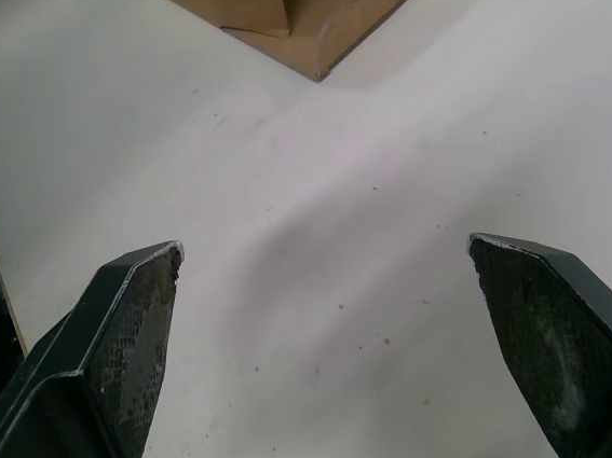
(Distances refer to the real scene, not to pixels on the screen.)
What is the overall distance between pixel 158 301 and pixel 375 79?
0.133m

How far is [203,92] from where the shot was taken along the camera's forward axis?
0.184m

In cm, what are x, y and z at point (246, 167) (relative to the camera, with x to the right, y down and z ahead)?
(-2.3, -2.4, 16.2)

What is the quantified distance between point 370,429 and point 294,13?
0.162 meters

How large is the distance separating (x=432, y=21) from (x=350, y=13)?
38mm

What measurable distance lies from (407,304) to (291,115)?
90 millimetres

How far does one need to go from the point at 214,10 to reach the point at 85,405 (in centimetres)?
18.6

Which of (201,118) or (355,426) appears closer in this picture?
(355,426)

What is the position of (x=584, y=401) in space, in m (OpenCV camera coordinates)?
(0.044, 0.027, 0.066)

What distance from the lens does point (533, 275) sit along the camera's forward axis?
3.10 inches

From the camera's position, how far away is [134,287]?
7.3 cm

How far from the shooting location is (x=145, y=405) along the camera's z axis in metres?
0.076

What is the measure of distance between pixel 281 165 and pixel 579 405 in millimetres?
120

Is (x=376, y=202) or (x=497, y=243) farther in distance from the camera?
(x=376, y=202)

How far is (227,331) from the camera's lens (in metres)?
0.136

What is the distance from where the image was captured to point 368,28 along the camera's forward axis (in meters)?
0.190

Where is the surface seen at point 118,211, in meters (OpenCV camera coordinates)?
(-0.074, -0.007, 0.163)

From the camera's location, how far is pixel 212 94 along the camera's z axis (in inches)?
7.19

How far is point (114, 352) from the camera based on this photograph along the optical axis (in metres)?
0.065

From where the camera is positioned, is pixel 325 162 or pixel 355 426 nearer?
pixel 355 426

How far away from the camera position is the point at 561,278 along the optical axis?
72 mm

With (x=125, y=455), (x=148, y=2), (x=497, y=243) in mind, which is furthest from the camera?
(x=148, y=2)

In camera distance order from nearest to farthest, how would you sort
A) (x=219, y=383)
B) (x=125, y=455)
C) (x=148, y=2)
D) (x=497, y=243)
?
(x=125, y=455), (x=497, y=243), (x=219, y=383), (x=148, y=2)
